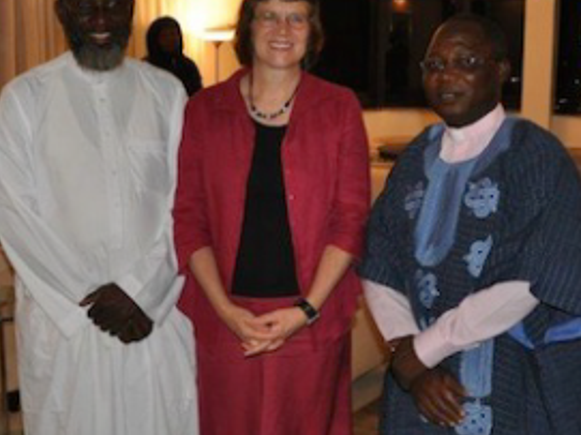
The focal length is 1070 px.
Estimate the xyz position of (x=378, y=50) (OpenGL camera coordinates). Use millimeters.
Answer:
(915, 1749, -11426)

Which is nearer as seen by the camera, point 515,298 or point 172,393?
point 515,298

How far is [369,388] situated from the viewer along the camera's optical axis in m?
5.09

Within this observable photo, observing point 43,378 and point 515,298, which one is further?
point 43,378

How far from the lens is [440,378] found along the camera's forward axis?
2.31 meters

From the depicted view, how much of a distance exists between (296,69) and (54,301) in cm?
81

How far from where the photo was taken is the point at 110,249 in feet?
8.59

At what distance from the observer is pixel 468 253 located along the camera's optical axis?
2.29 m

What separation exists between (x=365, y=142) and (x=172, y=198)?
1.66 feet

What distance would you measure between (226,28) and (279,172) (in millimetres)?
7176

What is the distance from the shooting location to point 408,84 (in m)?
11.7

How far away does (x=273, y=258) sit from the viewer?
2.53m

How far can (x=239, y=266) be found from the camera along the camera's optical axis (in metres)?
2.55

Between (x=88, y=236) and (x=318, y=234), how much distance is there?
566 mm

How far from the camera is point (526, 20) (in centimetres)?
1069

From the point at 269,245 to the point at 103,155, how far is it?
47cm

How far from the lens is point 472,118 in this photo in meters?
2.33

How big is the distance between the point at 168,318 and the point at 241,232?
321 mm

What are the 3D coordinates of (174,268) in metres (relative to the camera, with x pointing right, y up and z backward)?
(-0.29, -0.13, -2.68)

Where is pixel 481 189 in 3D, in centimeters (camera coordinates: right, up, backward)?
(40, 6, -228)
